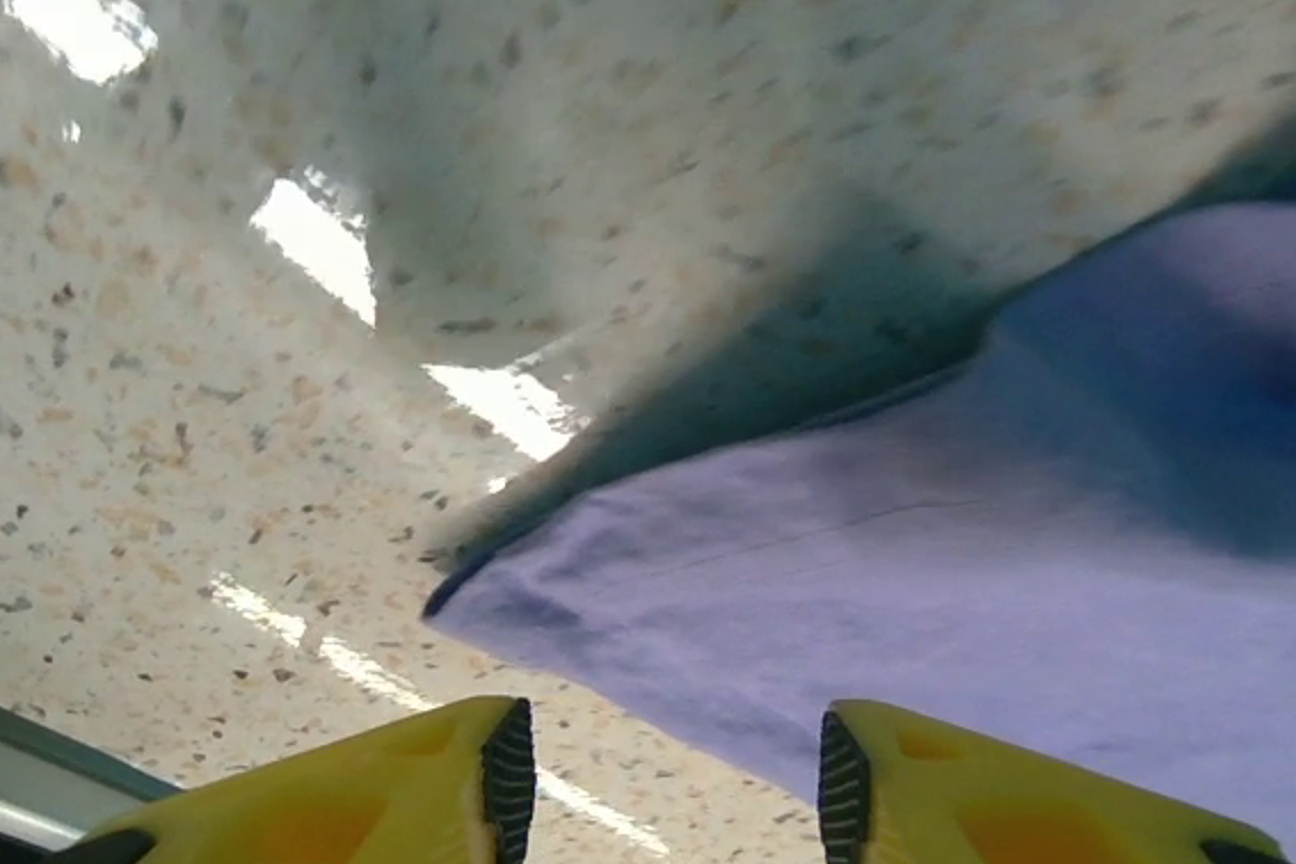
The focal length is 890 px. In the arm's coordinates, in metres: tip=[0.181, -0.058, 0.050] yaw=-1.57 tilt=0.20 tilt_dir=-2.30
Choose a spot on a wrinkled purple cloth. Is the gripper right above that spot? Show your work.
Wrinkled purple cloth: at (1105, 552)
Spot straight below the gripper: (634, 513)
Offset right in the image ≈ 0.063 m
Offset up in the image ≈ -0.002 m
Image right, in the arm's axes = (cos(yaw), sin(yaw)) = (cos(-1.57), sin(-1.57)) = (0.001, -1.000)
Image up, in the arm's axes = (-sin(yaw), cos(yaw)) = (1.000, 0.001)
Move = offset right × image right + offset up × image up = 0.063 × (0.001, -1.000) + (-0.002) × (1.000, 0.001) = (-0.002, -0.063) m
New position = tip + move = (0.181, -0.058) + (-0.002, -0.063) = (0.179, -0.121) m
Distance to move = √((-0.002)² + (-0.063)²) = 0.063 m
Lined up (within 0.02 m)? 0.063 ≥ 0.02, so no
